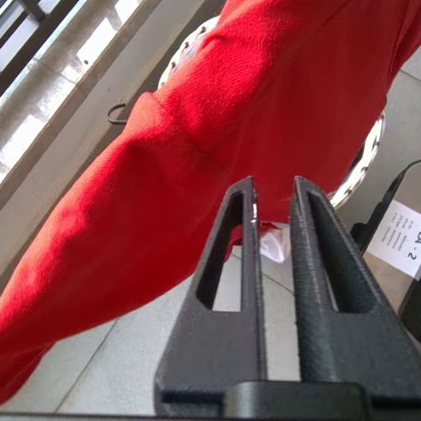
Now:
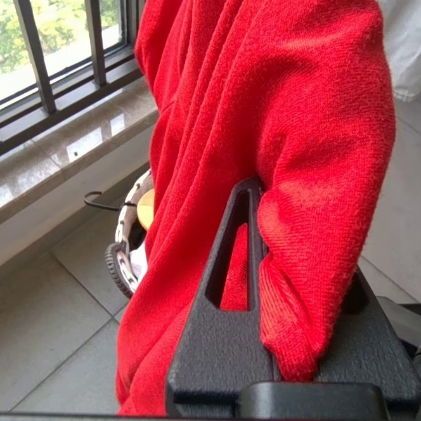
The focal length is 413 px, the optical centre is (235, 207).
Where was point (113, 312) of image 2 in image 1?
hidden
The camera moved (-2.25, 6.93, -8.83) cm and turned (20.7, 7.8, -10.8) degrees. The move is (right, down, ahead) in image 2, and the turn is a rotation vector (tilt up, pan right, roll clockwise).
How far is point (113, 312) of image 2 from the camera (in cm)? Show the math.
Same point in image 1: hidden, so can't triangulate
Estimated depth ≈ 98.1 cm
